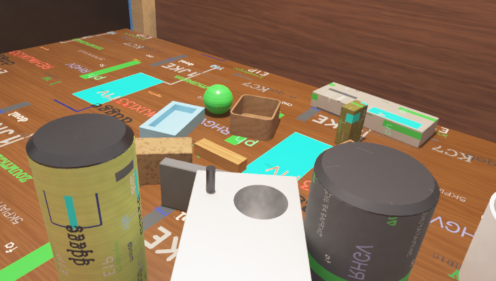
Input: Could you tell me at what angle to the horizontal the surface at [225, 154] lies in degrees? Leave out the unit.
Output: 1
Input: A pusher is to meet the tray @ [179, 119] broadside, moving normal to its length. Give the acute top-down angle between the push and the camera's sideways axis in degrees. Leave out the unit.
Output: 17
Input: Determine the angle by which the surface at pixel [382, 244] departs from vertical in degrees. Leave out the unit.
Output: 0
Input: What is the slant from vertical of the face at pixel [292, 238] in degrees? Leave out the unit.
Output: 90
